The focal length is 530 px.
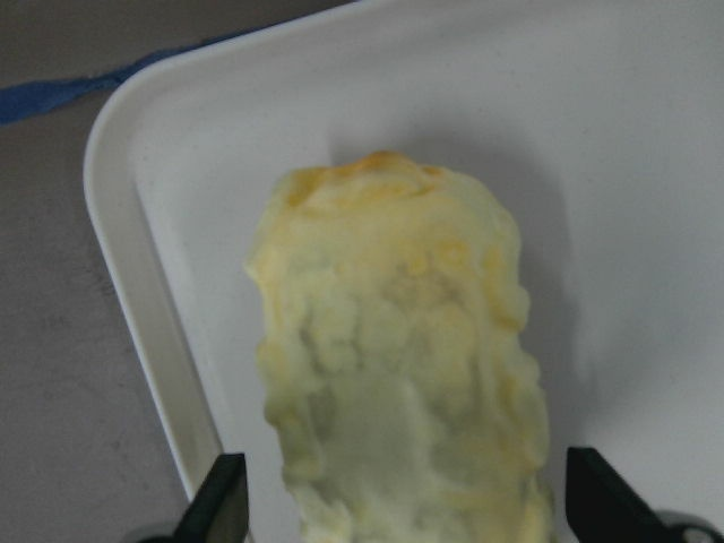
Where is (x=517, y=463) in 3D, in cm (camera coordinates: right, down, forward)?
(3.5, 4.4, 12.2)

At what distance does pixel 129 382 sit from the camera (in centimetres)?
16.8

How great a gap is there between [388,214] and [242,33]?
0.076 m

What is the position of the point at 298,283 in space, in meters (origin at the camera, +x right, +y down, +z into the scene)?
(-0.015, 0.003, 0.121)

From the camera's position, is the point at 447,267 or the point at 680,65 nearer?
the point at 447,267

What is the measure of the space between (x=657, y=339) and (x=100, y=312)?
6.76 inches

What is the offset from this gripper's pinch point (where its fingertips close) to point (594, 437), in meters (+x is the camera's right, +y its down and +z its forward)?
(0.060, -0.006, 0.004)

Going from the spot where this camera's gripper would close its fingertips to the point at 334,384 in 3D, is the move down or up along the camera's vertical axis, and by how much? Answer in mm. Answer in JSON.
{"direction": "up", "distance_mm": 32}

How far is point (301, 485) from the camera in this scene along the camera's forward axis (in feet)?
0.417

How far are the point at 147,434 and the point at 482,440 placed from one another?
0.364 feet

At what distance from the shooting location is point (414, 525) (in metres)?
0.121

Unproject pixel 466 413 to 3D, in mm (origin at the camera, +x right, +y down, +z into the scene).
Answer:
(23, 32, 119)

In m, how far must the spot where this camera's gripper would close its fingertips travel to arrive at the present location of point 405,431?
0.046

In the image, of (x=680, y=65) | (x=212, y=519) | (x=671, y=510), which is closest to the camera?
(x=212, y=519)

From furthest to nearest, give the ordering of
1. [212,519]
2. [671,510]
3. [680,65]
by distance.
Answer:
[671,510] > [680,65] > [212,519]

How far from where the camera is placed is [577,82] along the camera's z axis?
14.8cm

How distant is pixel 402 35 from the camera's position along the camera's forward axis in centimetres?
14.7

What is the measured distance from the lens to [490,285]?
119 millimetres

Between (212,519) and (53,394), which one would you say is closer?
(212,519)

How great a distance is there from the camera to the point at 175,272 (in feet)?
0.526

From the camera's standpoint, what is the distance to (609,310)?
158 millimetres

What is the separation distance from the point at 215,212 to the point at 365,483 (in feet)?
0.288

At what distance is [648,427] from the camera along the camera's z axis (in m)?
0.163

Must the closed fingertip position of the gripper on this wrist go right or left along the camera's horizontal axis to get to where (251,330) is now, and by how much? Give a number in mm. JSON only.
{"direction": "left", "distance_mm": 47}

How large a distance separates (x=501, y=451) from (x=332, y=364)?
0.143ft

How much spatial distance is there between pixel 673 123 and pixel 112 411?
19.1 cm

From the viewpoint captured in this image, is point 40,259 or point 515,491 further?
point 40,259
